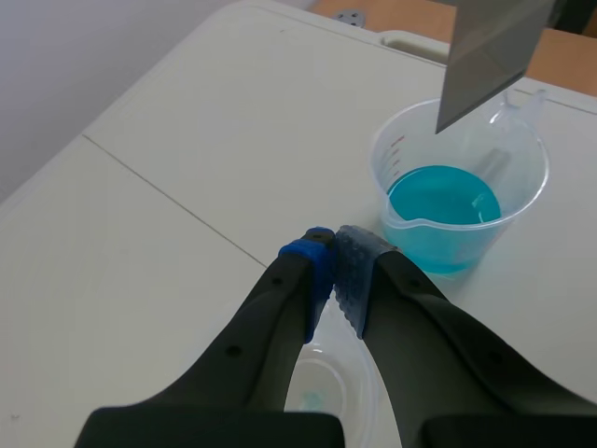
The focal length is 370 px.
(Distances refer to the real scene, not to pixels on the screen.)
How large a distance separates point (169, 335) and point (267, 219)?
122 millimetres

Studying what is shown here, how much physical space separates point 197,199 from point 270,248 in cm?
9.3

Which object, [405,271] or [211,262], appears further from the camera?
[211,262]

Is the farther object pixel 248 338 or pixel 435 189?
pixel 435 189

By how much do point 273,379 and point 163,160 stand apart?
0.343m

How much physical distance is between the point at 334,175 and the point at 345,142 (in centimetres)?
3.8

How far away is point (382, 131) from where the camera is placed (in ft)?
0.756

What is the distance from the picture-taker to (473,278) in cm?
25.7

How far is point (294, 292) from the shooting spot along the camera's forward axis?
0.306 feet

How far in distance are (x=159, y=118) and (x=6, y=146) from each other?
25.8 cm

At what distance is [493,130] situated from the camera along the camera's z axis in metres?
0.236

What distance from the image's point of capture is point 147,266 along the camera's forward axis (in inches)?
12.59

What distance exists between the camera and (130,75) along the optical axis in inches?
22.74

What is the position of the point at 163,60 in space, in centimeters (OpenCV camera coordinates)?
(-17.2, -21.5, 45.5)

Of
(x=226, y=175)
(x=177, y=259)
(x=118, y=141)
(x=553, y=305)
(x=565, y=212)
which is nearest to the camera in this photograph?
(x=553, y=305)

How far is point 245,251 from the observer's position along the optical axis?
30.7 centimetres

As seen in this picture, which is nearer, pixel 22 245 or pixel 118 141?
pixel 22 245

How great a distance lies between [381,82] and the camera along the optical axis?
0.365m

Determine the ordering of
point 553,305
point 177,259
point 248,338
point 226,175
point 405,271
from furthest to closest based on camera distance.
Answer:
point 226,175, point 177,259, point 553,305, point 405,271, point 248,338

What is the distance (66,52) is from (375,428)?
23.03 inches

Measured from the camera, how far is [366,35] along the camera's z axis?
40.4cm

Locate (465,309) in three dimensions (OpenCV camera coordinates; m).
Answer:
(0.111, 0.053, 0.249)

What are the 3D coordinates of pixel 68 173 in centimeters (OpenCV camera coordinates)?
(-25.3, -6.4, 39.5)
